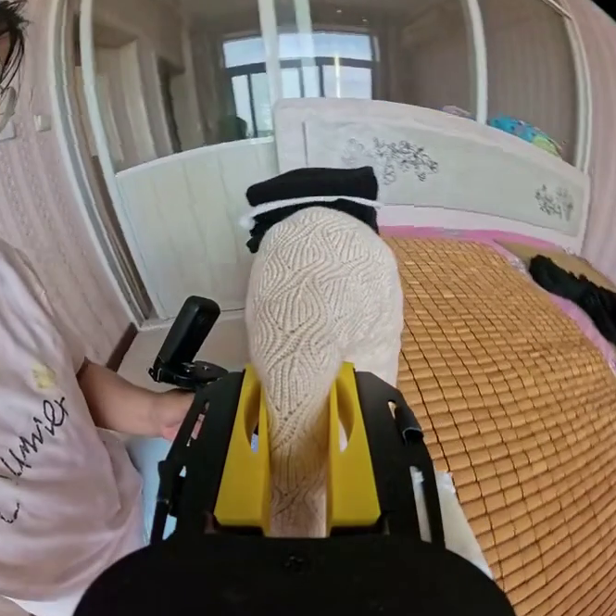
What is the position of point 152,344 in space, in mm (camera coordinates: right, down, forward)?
(-993, 197, 1482)

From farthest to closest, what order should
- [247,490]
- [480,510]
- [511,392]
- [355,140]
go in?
[355,140] → [511,392] → [480,510] → [247,490]

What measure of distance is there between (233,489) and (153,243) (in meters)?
1.526

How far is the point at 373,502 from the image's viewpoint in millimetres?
53

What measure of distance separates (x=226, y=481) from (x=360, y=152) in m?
1.203

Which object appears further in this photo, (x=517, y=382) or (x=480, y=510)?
(x=517, y=382)

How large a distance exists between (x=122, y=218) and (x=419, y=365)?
1.506 metres

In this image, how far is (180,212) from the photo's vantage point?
3.955 feet

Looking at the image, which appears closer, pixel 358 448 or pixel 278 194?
pixel 358 448

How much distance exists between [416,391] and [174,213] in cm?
132.7

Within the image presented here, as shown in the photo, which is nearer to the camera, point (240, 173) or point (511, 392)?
point (511, 392)

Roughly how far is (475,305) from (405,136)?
793 millimetres

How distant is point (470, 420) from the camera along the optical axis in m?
0.365

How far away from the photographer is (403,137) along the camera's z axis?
38.49 inches

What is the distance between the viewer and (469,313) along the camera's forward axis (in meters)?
0.620

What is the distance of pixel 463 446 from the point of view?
32.5 centimetres

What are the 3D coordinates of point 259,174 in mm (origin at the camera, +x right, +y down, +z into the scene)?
(-211, -625, 1142)

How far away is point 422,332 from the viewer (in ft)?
1.823

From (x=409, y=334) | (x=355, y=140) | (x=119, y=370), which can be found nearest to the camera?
(x=409, y=334)

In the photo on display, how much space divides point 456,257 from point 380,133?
23.15 inches

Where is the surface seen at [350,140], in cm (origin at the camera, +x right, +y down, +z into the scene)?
(17.9, -69.7, 97.9)

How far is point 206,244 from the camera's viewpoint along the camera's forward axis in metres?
1.325

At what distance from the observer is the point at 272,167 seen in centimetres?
112.6
